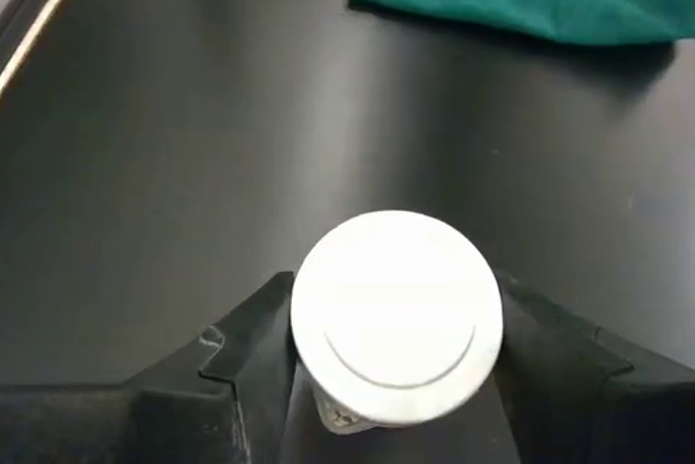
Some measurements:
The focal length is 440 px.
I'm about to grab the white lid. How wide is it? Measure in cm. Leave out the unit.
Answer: 4.2
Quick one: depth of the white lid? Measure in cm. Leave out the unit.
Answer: 9.0
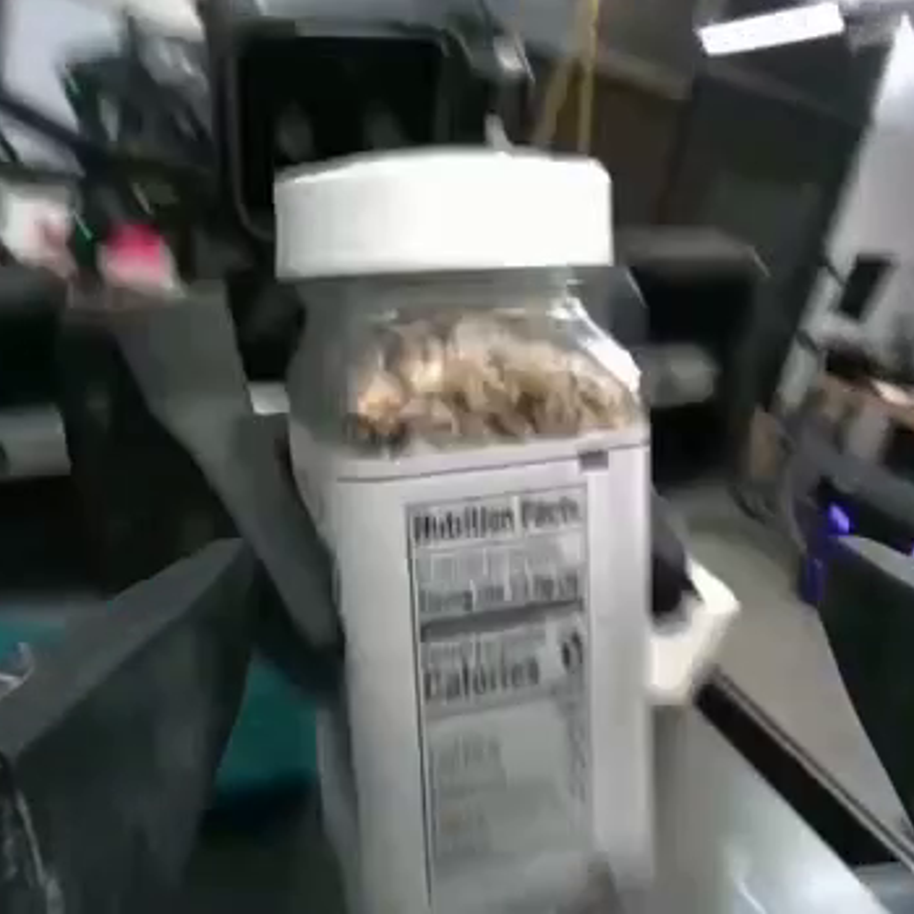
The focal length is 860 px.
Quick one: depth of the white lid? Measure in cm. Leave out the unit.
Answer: 9.8
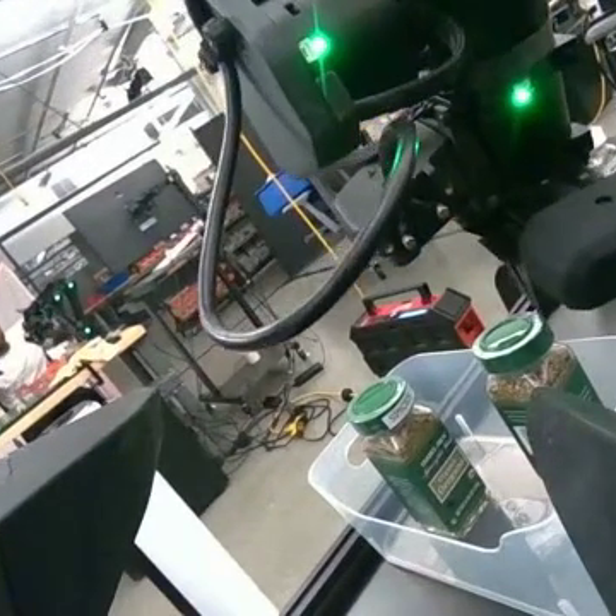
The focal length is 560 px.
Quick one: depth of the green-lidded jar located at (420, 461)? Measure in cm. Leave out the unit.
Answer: 34.3
